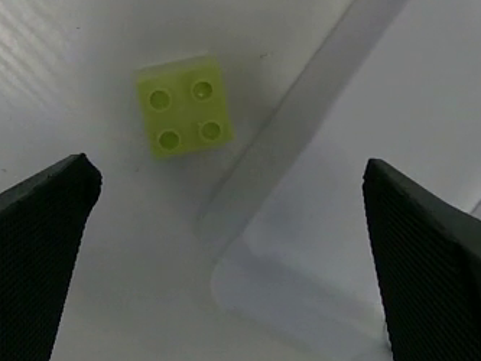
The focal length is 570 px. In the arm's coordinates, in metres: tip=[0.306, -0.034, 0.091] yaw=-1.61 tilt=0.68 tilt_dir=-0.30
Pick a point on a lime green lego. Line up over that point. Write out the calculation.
Lime green lego: at (182, 96)
Spot straight below the gripper: (197, 109)
Gap right in the image ≈ -0.005 m
Gap up in the image ≈ 0.006 m
Image right, in the arm's axes = (cos(yaw), sin(yaw)) = (cos(-1.61), sin(-1.61)) = (-0.039, -0.999)
Image up, in the arm's axes = (-sin(yaw), cos(yaw)) = (0.999, -0.039)
Move = gap right × image right + gap up × image up = -0.005 × (-0.039, -0.999) + 0.006 × (0.999, -0.039) = (0.006, 0.005) m
Goal = tip + move = (0.306, -0.034) + (0.006, 0.005) = (0.312, -0.029) m
Distance to move = √(0.006² + 0.005²) = 0.008 m
Already lined up (within 0.02 m)? 0.008 < 0.02, so yes
